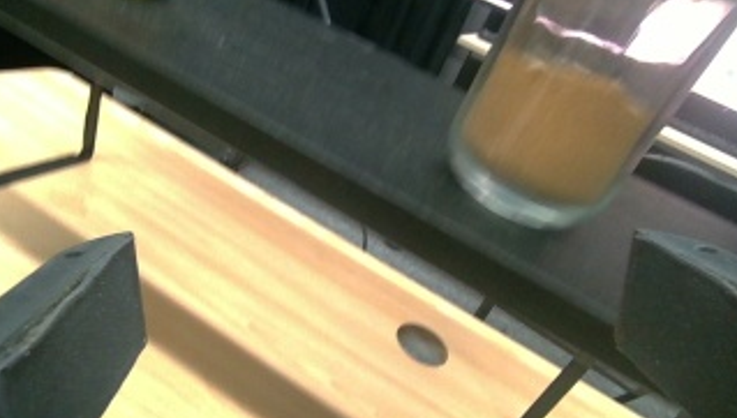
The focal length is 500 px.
[INFO] 3D distance between pixel (396,301) and pixel (421,405): 0.096 m
[INFO] depth reading for pixel (361,349): 0.327 m
[INFO] pixel (721,135) ↔ pixel (361,349) distance: 1.937 m
[INFO] shallower of pixel (421,405) and pixel (721,135): Pixel (421,405)
